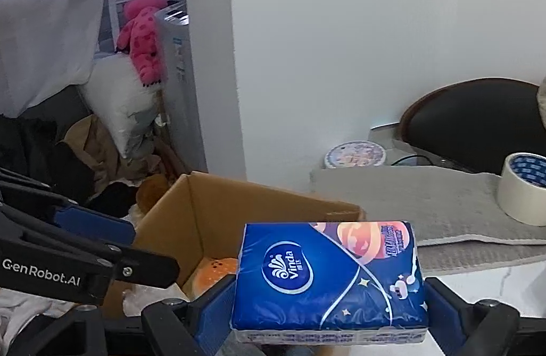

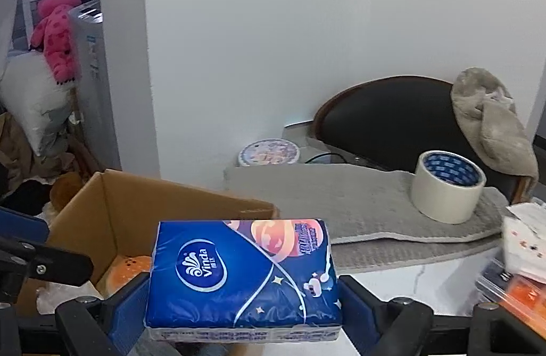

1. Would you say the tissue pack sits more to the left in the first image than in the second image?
No
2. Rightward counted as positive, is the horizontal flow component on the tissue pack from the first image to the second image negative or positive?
Negative
